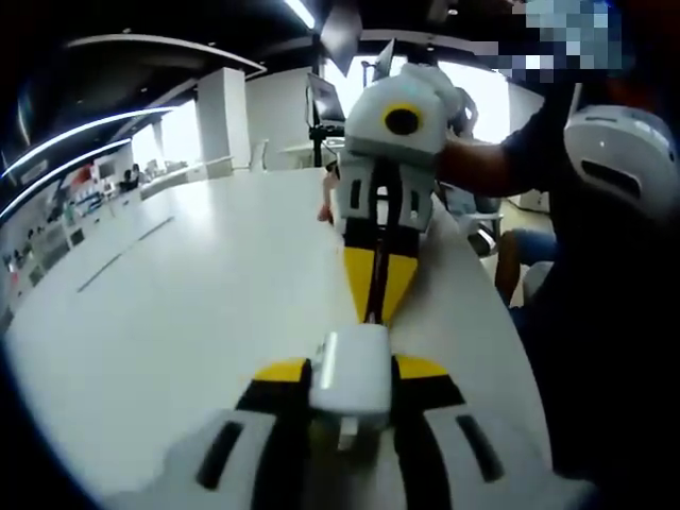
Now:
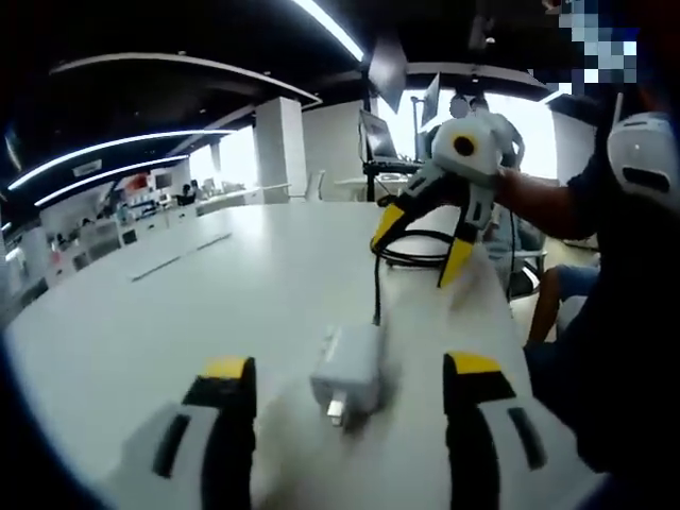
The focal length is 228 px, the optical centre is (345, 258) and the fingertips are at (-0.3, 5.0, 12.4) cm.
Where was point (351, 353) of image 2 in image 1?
[355, 374]
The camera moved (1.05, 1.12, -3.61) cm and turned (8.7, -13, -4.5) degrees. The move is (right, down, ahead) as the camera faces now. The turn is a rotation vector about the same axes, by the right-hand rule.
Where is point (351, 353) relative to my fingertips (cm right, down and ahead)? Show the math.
Match in image 1: (355, 374)
Lens distortion: small
With the camera's turn undone = (355, 374) rotated by (-8.7, 13, 4.5) degrees = (400, 429)
Disparity in y = 429 - 353 = 76 px
Pixels from centre = 429 - 258 = 171 px
Depth = (focal length × move down - pixels from centre × move ahead) / disparity = (228 × 1.12 - 171 × (-3.61)) / 76 = (255.36 - (-617.31)) / 76 = 872.67 / 76 = 11.5 cm
Right of the camera ≈ 0.3 cm
Down from the camera ≈ 5.1 cm
Offset = (right, down, depth) - fingertips = (0.3, 5.1, 11.5) - (-0.3, 5.0, 12.4) = (0.6, 0.1, -0.9) cm
Between the fingers? yes
